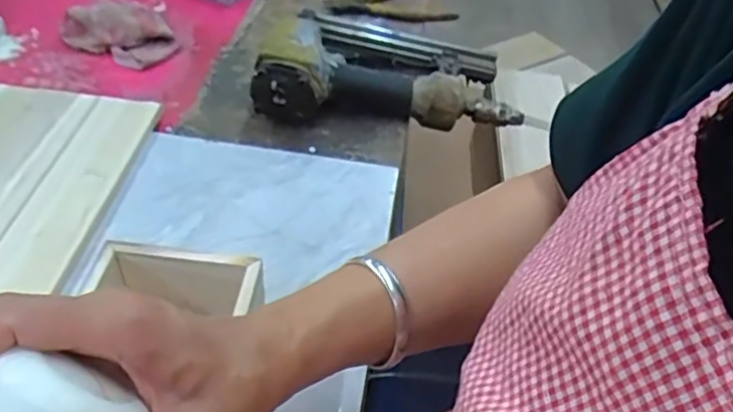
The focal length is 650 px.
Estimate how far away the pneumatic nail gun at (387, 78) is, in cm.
63.6
